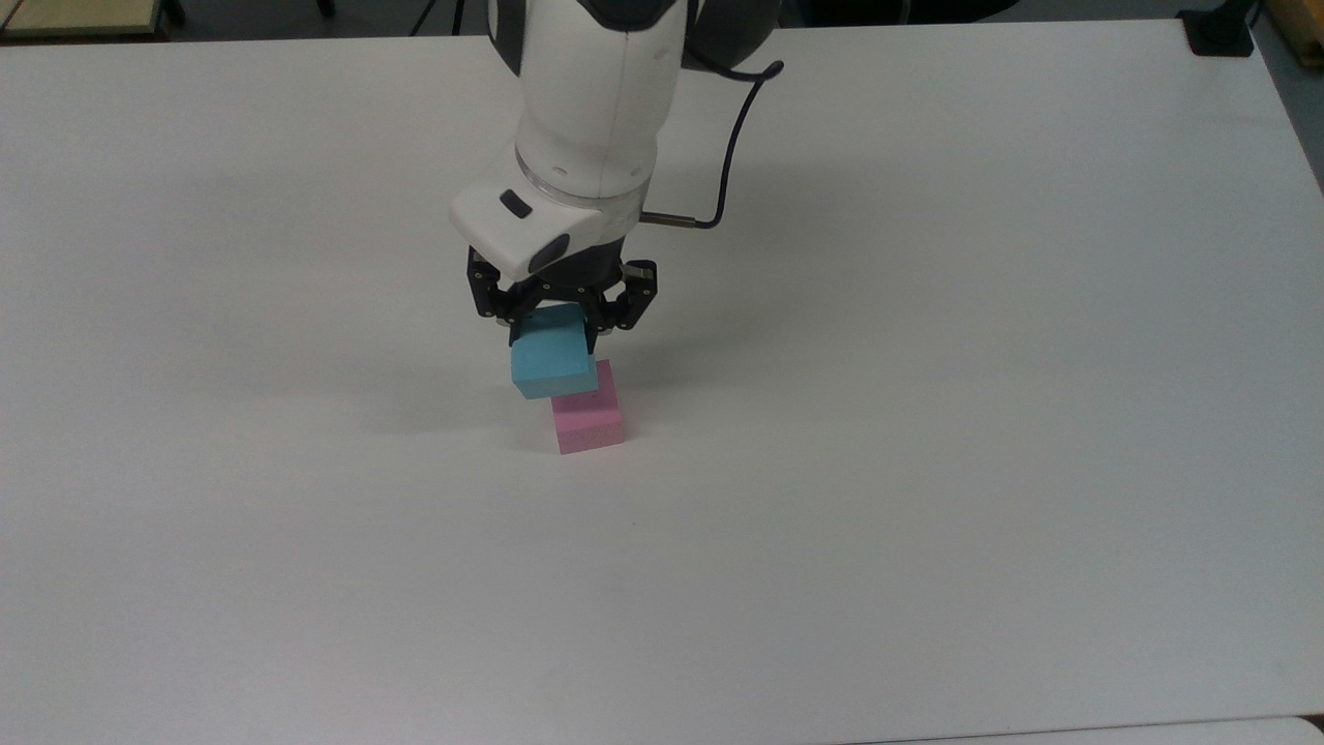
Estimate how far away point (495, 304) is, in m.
0.70
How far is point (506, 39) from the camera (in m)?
0.53
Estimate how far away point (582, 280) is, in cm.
62.5
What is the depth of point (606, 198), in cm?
54.6
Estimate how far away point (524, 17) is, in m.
0.51
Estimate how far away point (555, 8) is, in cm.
45.2
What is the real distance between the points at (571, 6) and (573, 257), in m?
0.19
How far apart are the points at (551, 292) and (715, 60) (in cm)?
20.3
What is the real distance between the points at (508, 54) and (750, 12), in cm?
14.6
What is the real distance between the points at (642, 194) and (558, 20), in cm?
13.8
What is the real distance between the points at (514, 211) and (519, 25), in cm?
10.4
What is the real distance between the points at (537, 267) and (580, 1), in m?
0.17
